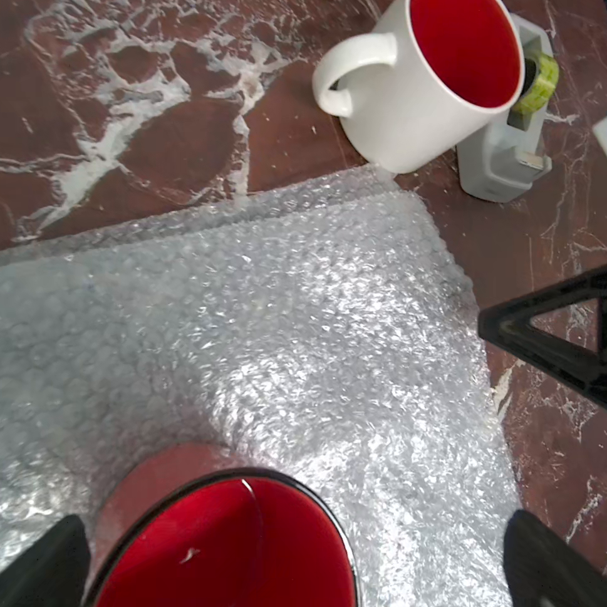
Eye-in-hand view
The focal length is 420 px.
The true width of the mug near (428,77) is 0.077 meters.
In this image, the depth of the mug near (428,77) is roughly 0.215 meters.
